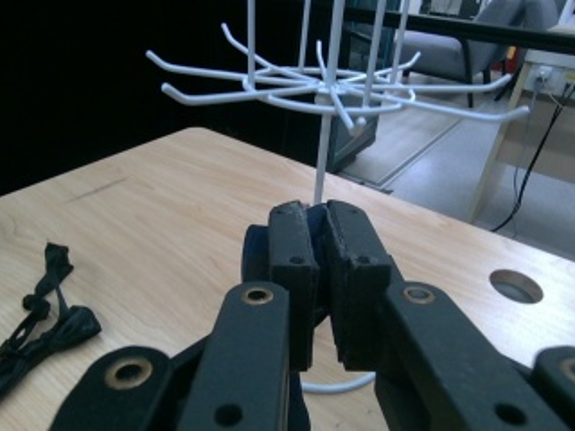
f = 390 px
closest to lens, the spot at x=344, y=322 or the spot at x=484, y=65 = The spot at x=344, y=322.
distance the spot at x=209, y=22 to the spot at x=484, y=65 = 251.9cm.
the spot at x=135, y=67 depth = 119.7cm.
farther-by the spot at x=209, y=22 vs the spot at x=141, y=290 = 99.2cm.
